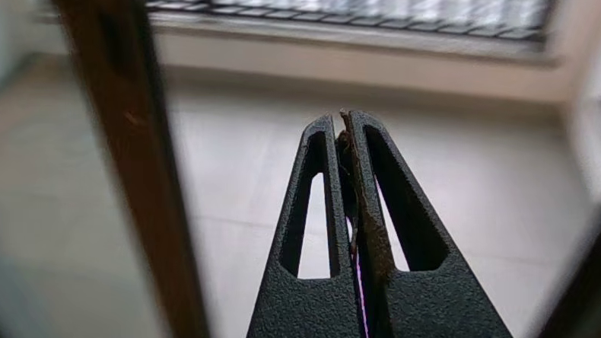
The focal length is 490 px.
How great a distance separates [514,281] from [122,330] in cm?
114.2

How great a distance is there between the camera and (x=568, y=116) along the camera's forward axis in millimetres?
2047

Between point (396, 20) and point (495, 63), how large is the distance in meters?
0.448

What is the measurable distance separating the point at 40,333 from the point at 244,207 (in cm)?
84.9

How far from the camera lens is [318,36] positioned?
2045 mm

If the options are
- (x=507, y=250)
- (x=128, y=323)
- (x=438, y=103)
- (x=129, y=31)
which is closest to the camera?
(x=129, y=31)

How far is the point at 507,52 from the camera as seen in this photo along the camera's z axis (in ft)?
6.399

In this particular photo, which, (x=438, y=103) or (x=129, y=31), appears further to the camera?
(x=438, y=103)

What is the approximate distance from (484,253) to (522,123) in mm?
748

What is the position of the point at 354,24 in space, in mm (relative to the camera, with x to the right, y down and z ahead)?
(232, -625, 2091)

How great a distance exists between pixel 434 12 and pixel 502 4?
0.268m

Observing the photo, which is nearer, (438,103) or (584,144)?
(584,144)

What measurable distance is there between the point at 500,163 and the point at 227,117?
1.131 meters

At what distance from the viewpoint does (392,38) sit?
203.4 cm

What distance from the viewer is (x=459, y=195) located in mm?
1768

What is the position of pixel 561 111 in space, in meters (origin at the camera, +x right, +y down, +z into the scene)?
(1.111, -0.245, 2.059)

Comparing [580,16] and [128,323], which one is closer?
[128,323]

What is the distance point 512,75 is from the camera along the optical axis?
200.0cm

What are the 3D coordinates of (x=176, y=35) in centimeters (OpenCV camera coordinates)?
(-55.7, -59.4, 214.9)

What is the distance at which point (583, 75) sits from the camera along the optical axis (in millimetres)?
1941

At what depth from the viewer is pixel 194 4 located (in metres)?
2.179

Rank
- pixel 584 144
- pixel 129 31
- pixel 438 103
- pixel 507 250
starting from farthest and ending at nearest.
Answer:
pixel 438 103 → pixel 584 144 → pixel 507 250 → pixel 129 31

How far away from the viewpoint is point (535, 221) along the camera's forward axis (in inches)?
65.64
